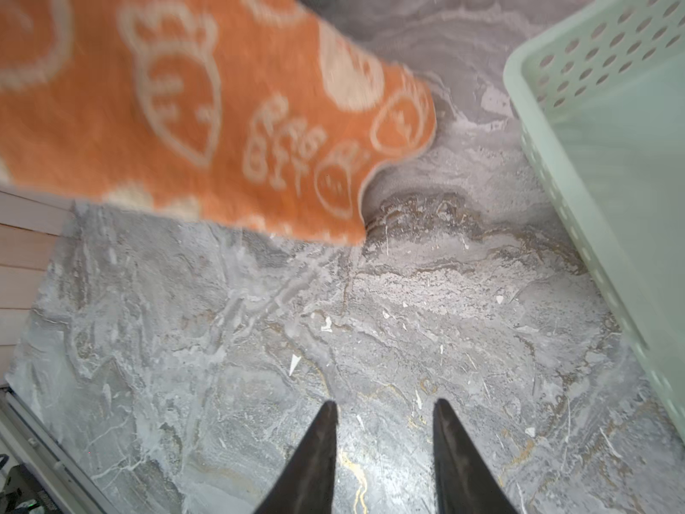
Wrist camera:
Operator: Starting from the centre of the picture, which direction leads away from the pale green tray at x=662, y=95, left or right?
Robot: left
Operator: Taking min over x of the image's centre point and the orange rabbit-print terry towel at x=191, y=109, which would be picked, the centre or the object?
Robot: the object
